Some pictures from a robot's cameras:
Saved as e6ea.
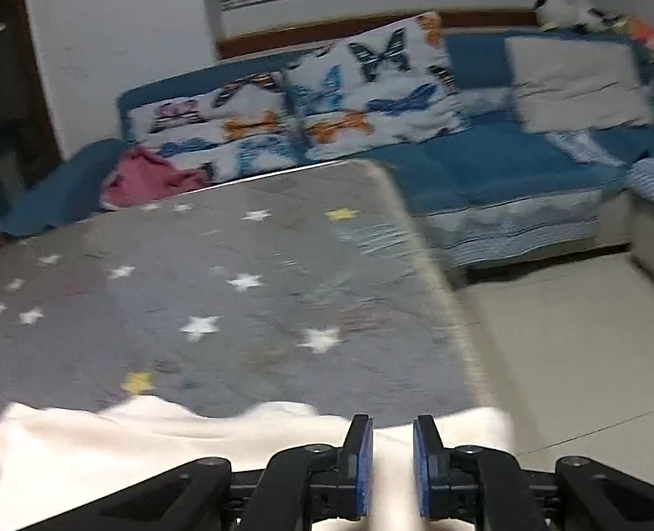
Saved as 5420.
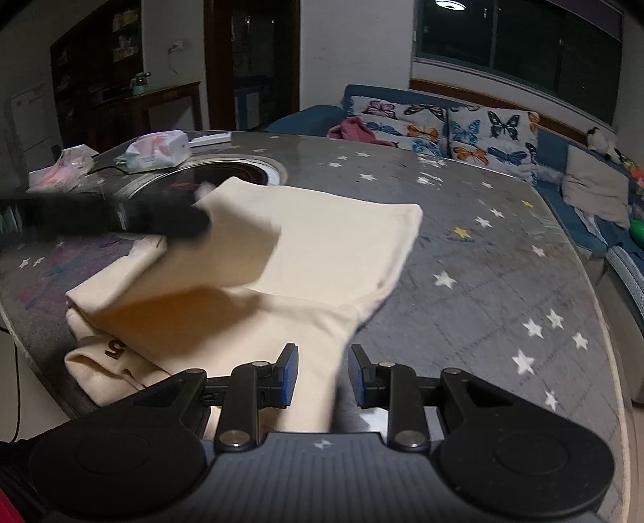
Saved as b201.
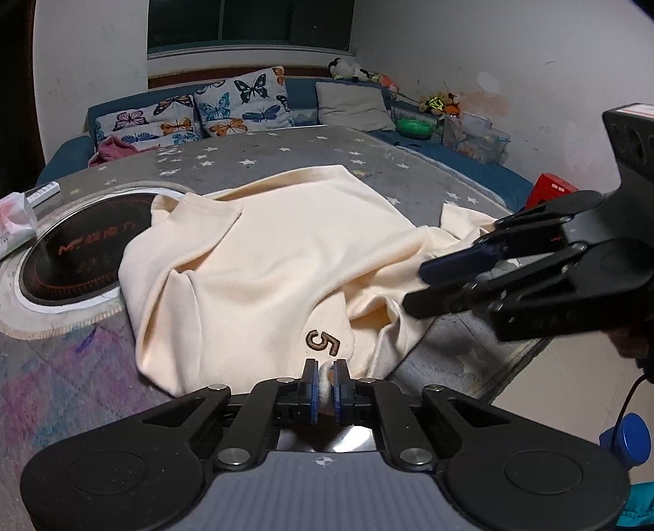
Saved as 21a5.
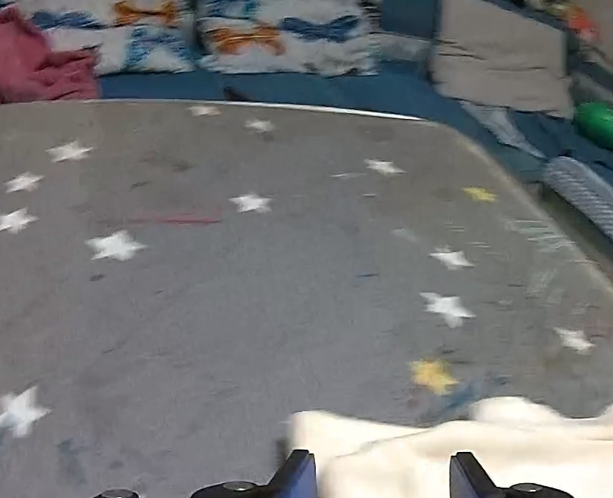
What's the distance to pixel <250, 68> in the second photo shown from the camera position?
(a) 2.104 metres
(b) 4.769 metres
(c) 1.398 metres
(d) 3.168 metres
(d)
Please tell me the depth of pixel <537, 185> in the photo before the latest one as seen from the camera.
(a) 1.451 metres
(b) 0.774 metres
(a)
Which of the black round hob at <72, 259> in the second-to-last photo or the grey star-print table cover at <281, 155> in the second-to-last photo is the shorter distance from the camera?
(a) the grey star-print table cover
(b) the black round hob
(b)
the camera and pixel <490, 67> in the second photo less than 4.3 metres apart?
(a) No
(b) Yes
(b)
